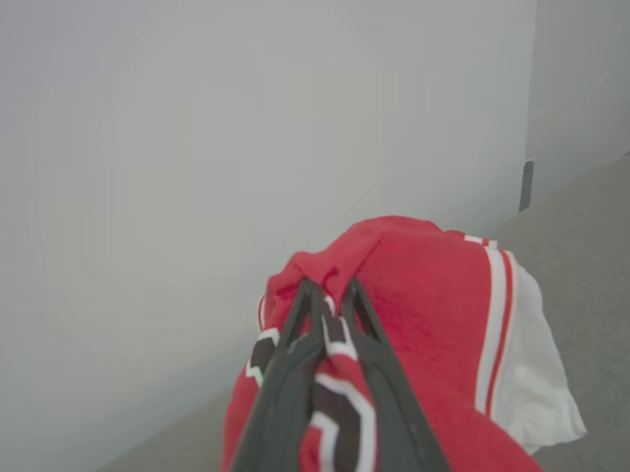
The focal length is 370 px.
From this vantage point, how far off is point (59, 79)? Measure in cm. ~35.0 cm.
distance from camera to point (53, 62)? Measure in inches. ~13.5 in.
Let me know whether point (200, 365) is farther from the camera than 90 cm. No.
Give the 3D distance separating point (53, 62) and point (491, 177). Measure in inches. ~25.4 in.
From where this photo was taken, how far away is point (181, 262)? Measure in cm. ~49.3 cm.
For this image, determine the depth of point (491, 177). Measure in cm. ~65.2 cm.
